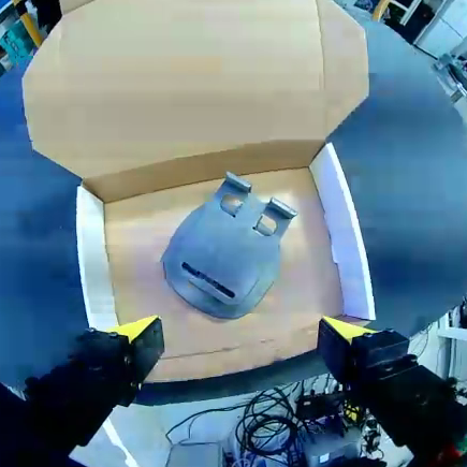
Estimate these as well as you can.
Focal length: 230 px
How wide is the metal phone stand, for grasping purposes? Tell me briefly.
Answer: Close to 79 mm.
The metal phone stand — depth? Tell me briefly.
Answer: Estimated at 153 mm.
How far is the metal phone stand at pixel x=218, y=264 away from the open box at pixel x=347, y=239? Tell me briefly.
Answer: About 94 mm, straight-line.
